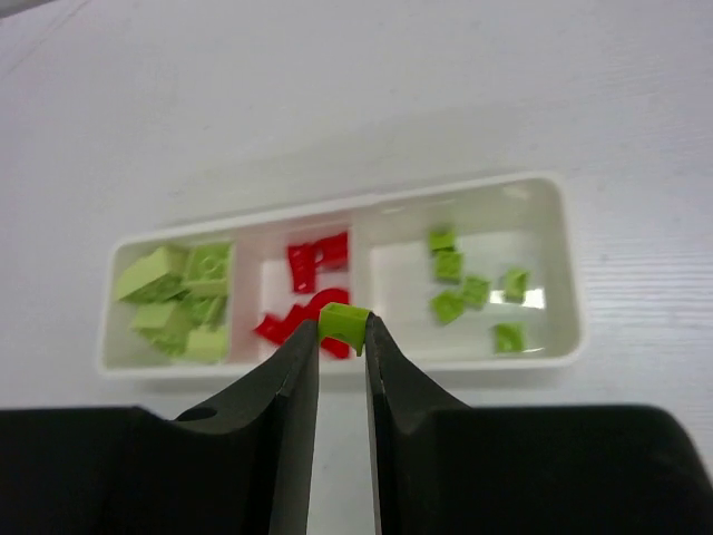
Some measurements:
farther from camera: point (x=58, y=38) than point (x=558, y=49)? (yes/no) Yes
Which is closer to where the photo was taken from, point (x=322, y=333) or point (x=646, y=258)? Point (x=322, y=333)
Given point (x=431, y=233) and point (x=387, y=57), return the one closer to the camera. Point (x=431, y=233)
what is distance of point (x=378, y=193) to the camera 31.9cm
